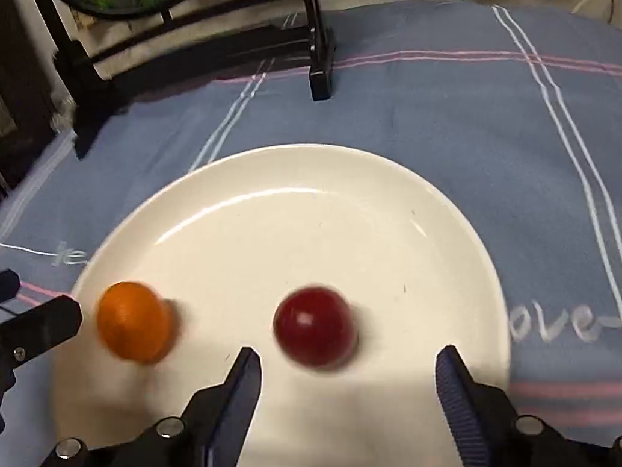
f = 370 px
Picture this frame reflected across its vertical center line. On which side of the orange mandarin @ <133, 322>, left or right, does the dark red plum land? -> left
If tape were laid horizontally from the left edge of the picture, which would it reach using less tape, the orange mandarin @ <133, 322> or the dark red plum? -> the orange mandarin
